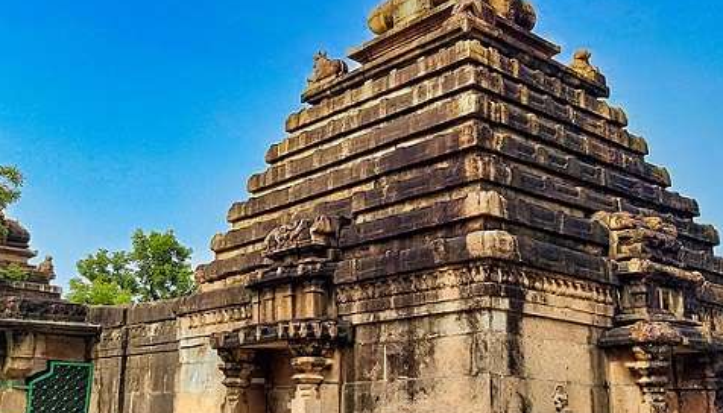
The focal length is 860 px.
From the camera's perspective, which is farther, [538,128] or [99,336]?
[99,336]

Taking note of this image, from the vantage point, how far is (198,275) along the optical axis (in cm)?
1234

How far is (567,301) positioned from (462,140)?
198cm

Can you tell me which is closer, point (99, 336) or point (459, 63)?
point (459, 63)

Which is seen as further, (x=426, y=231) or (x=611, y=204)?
(x=611, y=204)

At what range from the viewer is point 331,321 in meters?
9.33

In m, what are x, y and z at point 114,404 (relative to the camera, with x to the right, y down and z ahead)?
(-3.84, 3.09, 13.15)

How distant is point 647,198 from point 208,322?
6.06 m

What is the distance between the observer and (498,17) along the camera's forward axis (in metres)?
11.3

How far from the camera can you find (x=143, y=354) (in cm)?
1301

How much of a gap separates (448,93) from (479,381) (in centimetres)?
361

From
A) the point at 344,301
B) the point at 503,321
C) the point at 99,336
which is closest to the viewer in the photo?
the point at 503,321

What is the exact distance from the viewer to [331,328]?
30.3ft

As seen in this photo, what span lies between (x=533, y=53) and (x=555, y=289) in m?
3.88

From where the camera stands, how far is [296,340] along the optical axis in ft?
30.3

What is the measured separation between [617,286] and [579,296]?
728mm

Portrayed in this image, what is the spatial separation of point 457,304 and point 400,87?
3593mm

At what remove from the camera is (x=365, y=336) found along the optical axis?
9220 mm

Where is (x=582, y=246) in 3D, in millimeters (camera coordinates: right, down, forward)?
(2410, 442, 9562)

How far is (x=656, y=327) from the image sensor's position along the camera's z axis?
29.2 feet

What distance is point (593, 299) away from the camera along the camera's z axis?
9.25 metres

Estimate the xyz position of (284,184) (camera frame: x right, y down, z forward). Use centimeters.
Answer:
(-106, -30, 1185)

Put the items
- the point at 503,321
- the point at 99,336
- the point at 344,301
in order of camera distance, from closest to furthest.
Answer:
the point at 503,321, the point at 344,301, the point at 99,336
